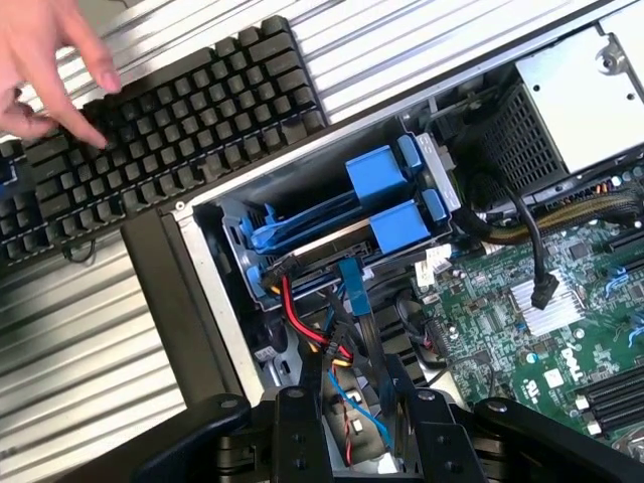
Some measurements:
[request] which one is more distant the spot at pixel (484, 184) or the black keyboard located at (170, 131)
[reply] the black keyboard located at (170, 131)
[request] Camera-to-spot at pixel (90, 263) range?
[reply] around 403mm
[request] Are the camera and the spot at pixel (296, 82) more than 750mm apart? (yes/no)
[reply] no
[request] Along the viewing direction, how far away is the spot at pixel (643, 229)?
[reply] around 310mm
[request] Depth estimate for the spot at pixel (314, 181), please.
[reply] around 249mm
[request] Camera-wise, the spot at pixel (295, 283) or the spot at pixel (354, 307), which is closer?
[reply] the spot at pixel (354, 307)
